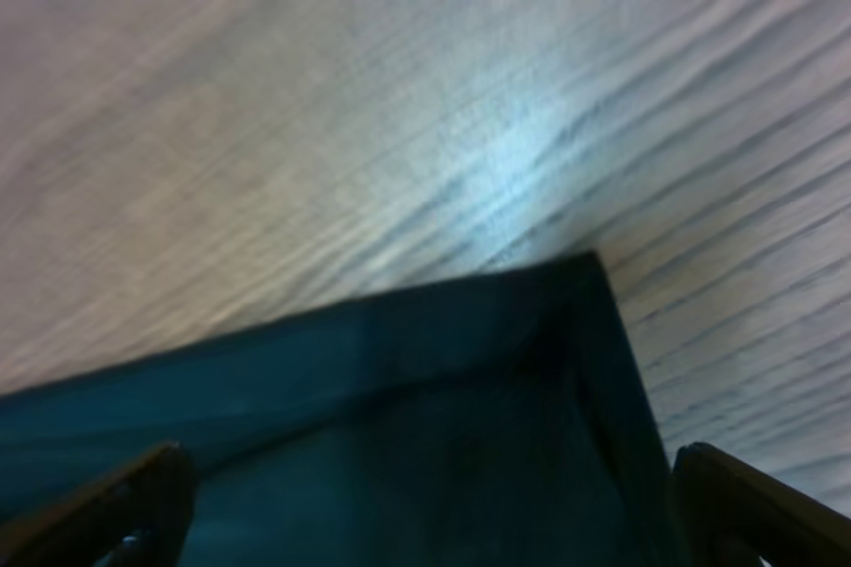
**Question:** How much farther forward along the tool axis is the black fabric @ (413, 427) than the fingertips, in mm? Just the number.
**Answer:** 69

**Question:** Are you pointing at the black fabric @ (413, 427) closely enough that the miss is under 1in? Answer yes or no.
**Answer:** no

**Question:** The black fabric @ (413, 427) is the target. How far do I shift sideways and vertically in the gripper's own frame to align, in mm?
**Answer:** 7 to the left / 49 down

